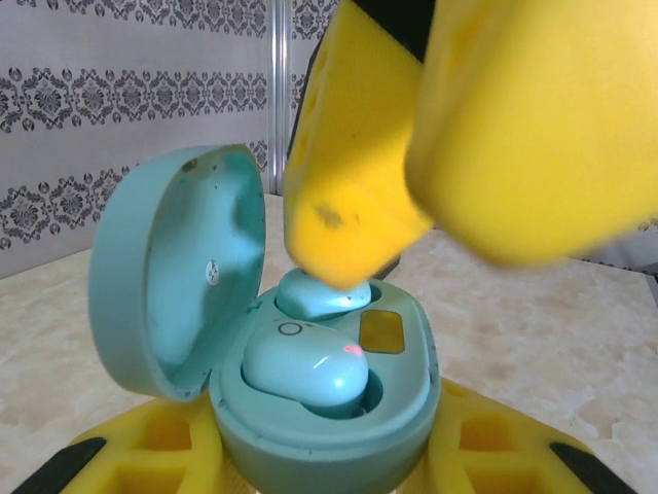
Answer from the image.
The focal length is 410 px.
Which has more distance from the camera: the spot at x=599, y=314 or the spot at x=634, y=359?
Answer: spot at x=599, y=314
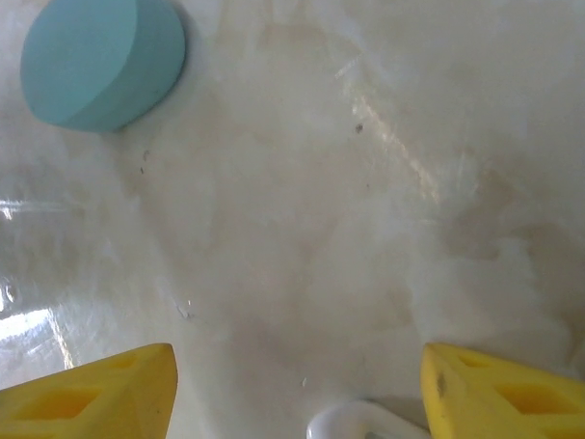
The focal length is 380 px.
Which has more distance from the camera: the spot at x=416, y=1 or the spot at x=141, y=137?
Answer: spot at x=141, y=137
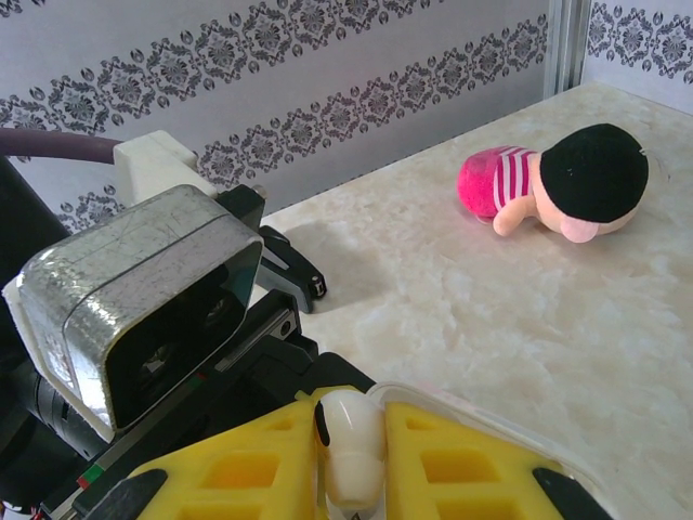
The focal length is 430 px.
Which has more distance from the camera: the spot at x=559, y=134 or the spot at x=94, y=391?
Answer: spot at x=559, y=134
